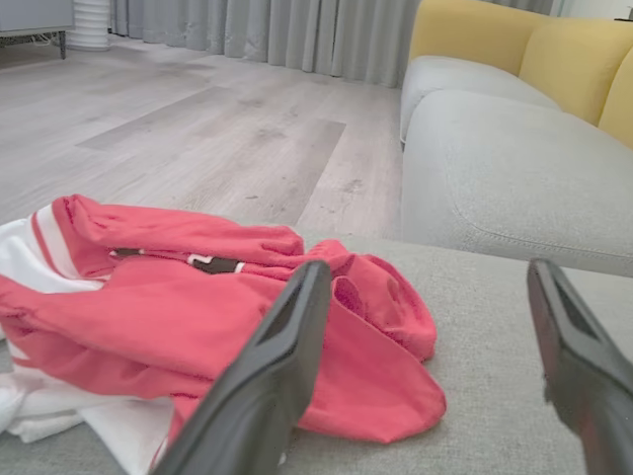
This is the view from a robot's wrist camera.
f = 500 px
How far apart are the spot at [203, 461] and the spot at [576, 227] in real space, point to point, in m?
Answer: 0.63
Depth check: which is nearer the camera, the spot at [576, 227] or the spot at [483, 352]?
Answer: spot at [483, 352]
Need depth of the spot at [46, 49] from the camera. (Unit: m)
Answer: 2.96
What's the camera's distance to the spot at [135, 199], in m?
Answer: 1.36
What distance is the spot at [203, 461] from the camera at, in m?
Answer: 0.06
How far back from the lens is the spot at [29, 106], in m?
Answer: 1.98
